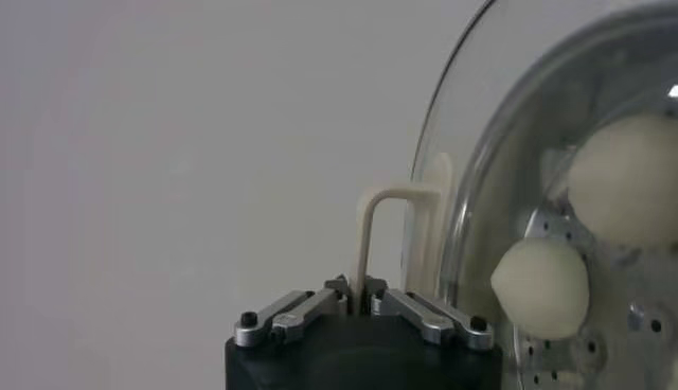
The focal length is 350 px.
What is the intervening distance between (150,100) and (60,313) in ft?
1.139

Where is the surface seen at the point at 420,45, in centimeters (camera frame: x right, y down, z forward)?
(10.1, -19.2, 44.2)

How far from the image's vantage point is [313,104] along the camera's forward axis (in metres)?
0.456

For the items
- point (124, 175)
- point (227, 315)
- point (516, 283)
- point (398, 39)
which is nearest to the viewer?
point (516, 283)

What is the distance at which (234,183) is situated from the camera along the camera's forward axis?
0.479 metres

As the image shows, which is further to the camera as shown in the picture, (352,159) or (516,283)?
(352,159)

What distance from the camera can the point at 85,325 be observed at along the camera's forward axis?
51.8 centimetres

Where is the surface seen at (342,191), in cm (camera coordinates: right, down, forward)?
(0.3, -0.7, 48.1)

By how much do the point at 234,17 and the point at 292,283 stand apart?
0.364 metres

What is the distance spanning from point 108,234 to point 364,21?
0.458m

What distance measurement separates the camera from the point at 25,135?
1.539 feet

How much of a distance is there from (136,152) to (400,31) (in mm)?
386

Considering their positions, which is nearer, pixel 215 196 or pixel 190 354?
pixel 215 196

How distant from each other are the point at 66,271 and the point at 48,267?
0.99 inches

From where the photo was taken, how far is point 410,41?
1.447 feet

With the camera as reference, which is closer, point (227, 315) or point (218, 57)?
point (218, 57)

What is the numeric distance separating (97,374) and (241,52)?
1.744 feet

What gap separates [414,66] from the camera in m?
0.447

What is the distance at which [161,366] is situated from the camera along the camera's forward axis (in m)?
0.535

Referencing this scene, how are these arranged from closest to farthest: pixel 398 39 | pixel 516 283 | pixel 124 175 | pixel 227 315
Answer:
pixel 516 283 → pixel 398 39 → pixel 124 175 → pixel 227 315

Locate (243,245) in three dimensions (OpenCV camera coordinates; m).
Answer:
(-0.139, 0.070, 0.498)

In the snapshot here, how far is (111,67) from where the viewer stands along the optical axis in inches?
17.71

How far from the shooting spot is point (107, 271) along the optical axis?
50.4 cm
